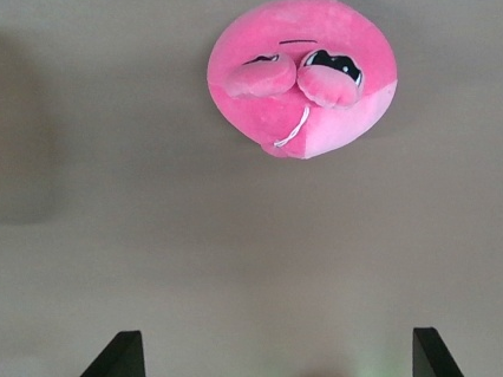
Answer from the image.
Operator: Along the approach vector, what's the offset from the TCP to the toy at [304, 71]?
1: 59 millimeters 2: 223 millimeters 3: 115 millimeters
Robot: 2: 223 millimeters
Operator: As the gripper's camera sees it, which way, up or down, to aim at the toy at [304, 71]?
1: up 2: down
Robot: 1: up
